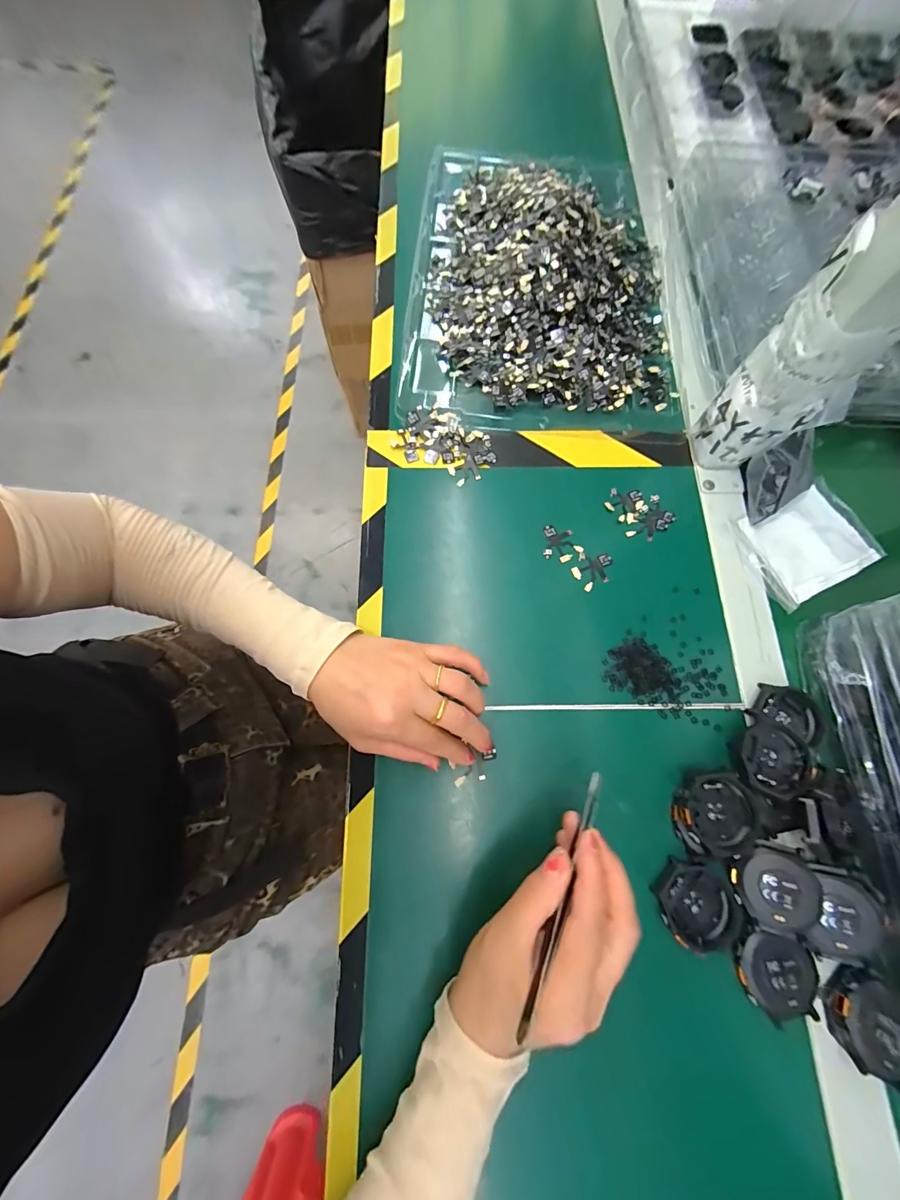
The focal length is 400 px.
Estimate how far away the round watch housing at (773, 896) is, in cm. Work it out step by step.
Edge pixels: (776, 848), (777, 933)
Real span ~ 5.6 cm
Span in the image = sqrt((777 - 776)**2 + (933 - 848)**2) = 85 px
Distance = focal length * real span / span in the image = 400 * 5.6 / 85 = 26.4 cm
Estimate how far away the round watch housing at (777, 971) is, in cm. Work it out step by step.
Edge pixels: (777, 934), (778, 1024)
Real span ~ 5.7 cm
Span in the image = sqrt((778 - 777)**2 + (1024 - 934)**2) = 90 px
Distance = focal length * real span / span in the image = 400 * 5.7 / 90 = 25.3 cm
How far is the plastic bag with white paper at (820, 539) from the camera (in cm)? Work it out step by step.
Edge pixels: (754, 571), (853, 513)
Real span ~ 10.0 cm
Span in the image = sqrt((853 - 754)**2 + (571 - 513)**2) = 115 px
Distance = focal length * real span / span in the image = 400 * 10.0 / 115 = 34.8 cm
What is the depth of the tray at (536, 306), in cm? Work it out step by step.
Edge pixels: (539, 160), (541, 428)
Real span ~ 27.1 cm
Span in the image = sqrt((541 - 539)**2 + (428 - 160)**2) = 268 px
Distance = focal length * real span / span in the image = 400 * 27.1 / 268 = 40.4 cm
